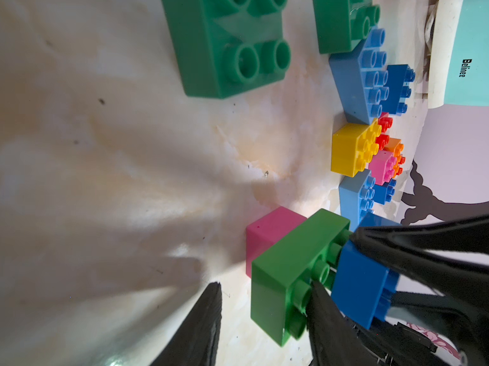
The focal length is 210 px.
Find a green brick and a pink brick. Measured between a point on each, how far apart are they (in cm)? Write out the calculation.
Green brick: pixel (286, 252), depth ≈ 9.3 cm
Pink brick: pixel (268, 229), depth ≈ 11.0 cm
Offset across the image ≈ 0.9 cm
Depth offset = 11.0 - 9.3 = 1.7 cm
Straight-line distance = √(offset across the image² + depth offset²) = √(0.9² + 1.7²) = 1.9 cm
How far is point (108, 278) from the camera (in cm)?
6.6
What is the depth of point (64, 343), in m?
0.061
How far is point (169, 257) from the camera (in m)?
0.081
